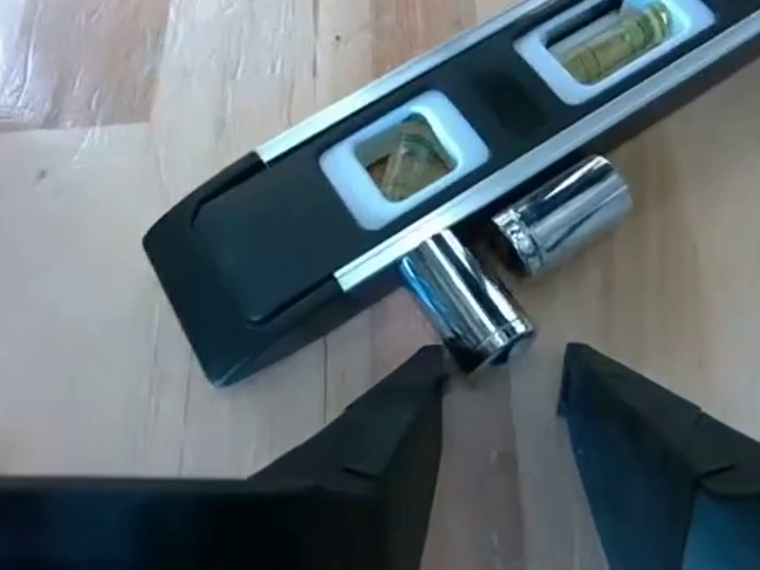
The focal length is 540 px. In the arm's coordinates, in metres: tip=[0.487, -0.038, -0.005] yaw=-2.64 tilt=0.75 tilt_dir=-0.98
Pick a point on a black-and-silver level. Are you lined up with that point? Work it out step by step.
Black-and-silver level: pixel (476, 123)
Spot straight below the gripper: (511, 369)
Gap right in the picture ≈ -0.006 m
Gap up in the picture ≈ 0.050 m
Picture right, in the arm's axes = (cos(yaw), sin(yaw)) = (cos(-2.64), sin(-2.64)) = (-0.877, -0.481)
Picture up, in the arm's axes = (-sin(yaw), cos(yaw)) = (0.481, -0.877)
Move = gap right × picture right + gap up × picture up = -0.006 × (-0.877, -0.481) + 0.050 × (0.481, -0.877) = (0.029, -0.041) m
Goal = tip + move = (0.487, -0.038) + (0.029, -0.041) = (0.516, -0.079) m
Length of the move = √(0.029² + (-0.041)²) = 0.050 m
Lined up (within 0.02 m)? 0.050 ≥ 0.02, so no
